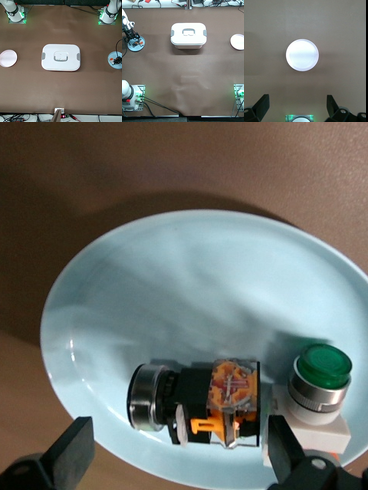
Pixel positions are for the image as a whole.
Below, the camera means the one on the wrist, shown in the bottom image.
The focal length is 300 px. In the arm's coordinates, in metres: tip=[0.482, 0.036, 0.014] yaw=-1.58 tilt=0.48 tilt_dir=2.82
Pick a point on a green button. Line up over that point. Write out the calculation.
Green button: at (322, 390)
Spot straight below the gripper: (189, 392)
Gap right in the picture ≈ 0.066 m
Gap up in the picture ≈ 0.040 m
Picture right, in the arm's axes = (cos(yaw), sin(yaw)) = (cos(-1.58), sin(-1.58)) = (-0.009, -1.000)
Picture up, in the arm's axes = (-sin(yaw), cos(yaw)) = (1.000, -0.009)
Move = gap right × picture right + gap up × picture up = 0.066 × (-0.009, -1.000) + 0.040 × (1.000, -0.009) = (0.039, -0.066) m
Goal = tip + move = (0.482, 0.036) + (0.039, -0.066) = (0.521, -0.030) m
Length of the move = √(0.039² + (-0.066)²) = 0.077 m
Lined up before the move (within 0.02 m)? 0.077 ≥ 0.02, so no
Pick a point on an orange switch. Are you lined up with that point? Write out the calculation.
Orange switch: at (207, 401)
Spot straight below the gripper: (189, 392)
Gap right in the picture ≈ 0.015 m
Gap up in the picture ≈ 0.030 m, ignoring height (the point only appears below the landing spot because of the viewpoint)
Picture right, in the arm's axes = (cos(yaw), sin(yaw)) = (cos(-1.58), sin(-1.58)) = (-0.009, -1.000)
Picture up, in the arm's axes = (-sin(yaw), cos(yaw)) = (1.000, -0.009)
Move = gap right × picture right + gap up × picture up = 0.015 × (-0.009, -1.000) + 0.030 × (1.000, -0.009) = (0.030, -0.015) m
Goal = tip + move = (0.482, 0.036) + (0.030, -0.015) = (0.512, 0.021) m
Length of the move = √(0.030² + (-0.015)²) = 0.034 m
Lined up (within 0.02 m)? 0.034 ≥ 0.02, so no
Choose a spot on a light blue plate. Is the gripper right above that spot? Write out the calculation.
Light blue plate: at (207, 291)
Spot straight below the gripper: (189, 392)
Gap right in the picture ≈ 0.011 m
Gap up in the picture ≈ 0.072 m
Picture right, in the arm's axes = (cos(yaw), sin(yaw)) = (cos(-1.58), sin(-1.58)) = (-0.009, -1.000)
Picture up, in the arm's axes = (-sin(yaw), cos(yaw)) = (1.000, -0.009)
Move = gap right × picture right + gap up × picture up = 0.011 × (-0.009, -1.000) + 0.072 × (1.000, -0.009) = (0.072, -0.012) m
Goal = tip + move = (0.482, 0.036) + (0.072, -0.012) = (0.554, 0.024) m
Length of the move = √(0.072² + (-0.012)²) = 0.073 m
Lined up (within 0.02 m)? 0.073 ≥ 0.02, so no
